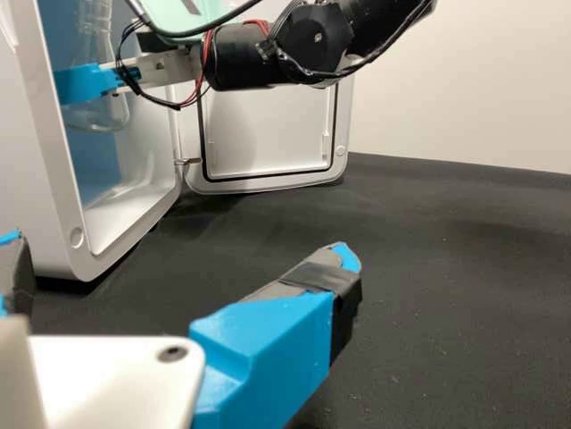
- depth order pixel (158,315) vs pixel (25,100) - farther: pixel (158,315)
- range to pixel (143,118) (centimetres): 56
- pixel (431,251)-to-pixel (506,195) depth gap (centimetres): 17
